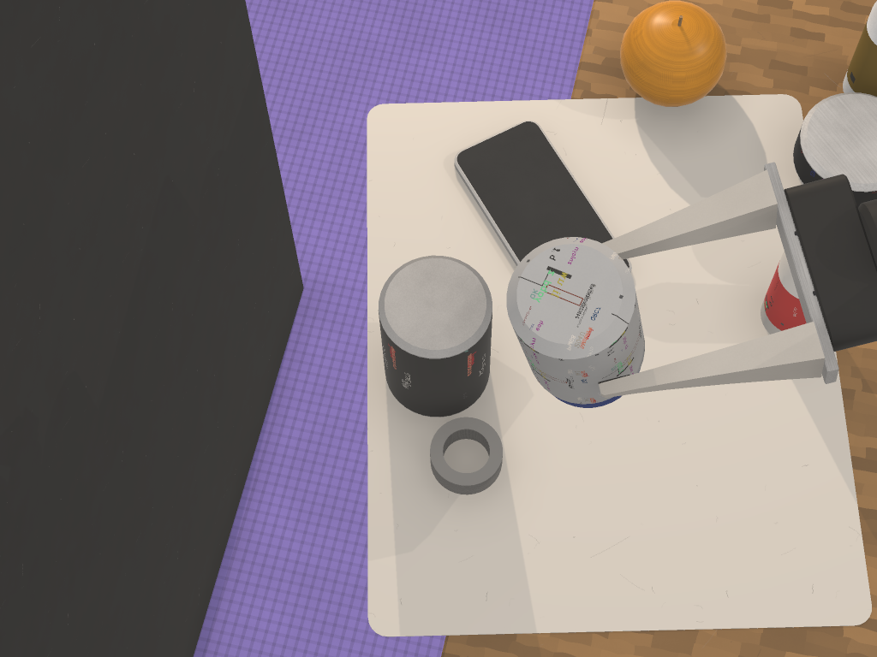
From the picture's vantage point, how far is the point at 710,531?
1049 mm

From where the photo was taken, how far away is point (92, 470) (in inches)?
51.35

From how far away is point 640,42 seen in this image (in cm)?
114.2

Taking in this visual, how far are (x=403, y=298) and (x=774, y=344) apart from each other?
11.50 inches

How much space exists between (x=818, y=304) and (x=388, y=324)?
1.002ft

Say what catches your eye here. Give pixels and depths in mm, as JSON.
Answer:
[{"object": "jar", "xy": [576, 318], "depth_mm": 764}, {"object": "phone", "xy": [527, 191], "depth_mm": 1152}]

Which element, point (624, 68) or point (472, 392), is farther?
point (624, 68)

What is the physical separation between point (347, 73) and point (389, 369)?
3.896 ft

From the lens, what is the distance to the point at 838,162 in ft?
3.702

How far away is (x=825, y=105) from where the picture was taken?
114.9 cm

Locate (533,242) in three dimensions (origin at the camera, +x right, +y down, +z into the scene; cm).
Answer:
(6.9, -6.3, 113.4)

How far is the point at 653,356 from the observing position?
1.104m

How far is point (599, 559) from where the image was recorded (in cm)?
104.2

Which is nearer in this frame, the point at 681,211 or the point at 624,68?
the point at 681,211

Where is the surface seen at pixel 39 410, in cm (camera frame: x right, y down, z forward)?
(-29.5, 6.1, 114.9)

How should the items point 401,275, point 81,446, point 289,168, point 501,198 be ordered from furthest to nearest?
point 289,168, point 81,446, point 501,198, point 401,275

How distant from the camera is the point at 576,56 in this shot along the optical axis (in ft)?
7.147

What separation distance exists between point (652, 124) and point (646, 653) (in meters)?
0.407
